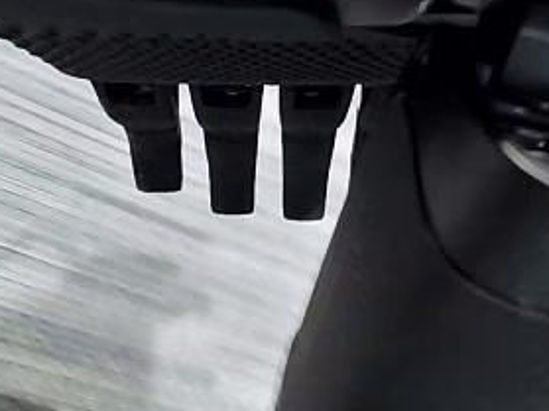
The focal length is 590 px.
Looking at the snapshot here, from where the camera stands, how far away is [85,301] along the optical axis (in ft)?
1.63

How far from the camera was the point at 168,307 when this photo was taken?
520 millimetres

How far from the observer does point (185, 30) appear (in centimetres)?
6.2

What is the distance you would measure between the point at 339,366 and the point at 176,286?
18.32 inches

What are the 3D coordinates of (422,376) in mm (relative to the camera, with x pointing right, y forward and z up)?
(16, 65, -19)

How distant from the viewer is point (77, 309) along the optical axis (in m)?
0.49

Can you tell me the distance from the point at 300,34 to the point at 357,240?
0.03 metres

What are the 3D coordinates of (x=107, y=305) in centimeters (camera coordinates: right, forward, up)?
(-13.9, 50.3, -8.3)

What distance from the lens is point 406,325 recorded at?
64 millimetres

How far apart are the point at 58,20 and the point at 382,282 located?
4.5cm

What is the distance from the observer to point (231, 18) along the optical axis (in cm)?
5.8

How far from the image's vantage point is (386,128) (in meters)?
0.07

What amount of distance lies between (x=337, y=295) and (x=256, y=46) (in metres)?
0.03

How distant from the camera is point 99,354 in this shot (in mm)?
493

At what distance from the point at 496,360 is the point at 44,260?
48.1 cm

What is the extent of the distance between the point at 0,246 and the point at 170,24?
0.47m

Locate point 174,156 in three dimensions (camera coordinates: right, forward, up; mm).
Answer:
(-26, 157, 13)

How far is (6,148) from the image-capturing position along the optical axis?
1.650ft
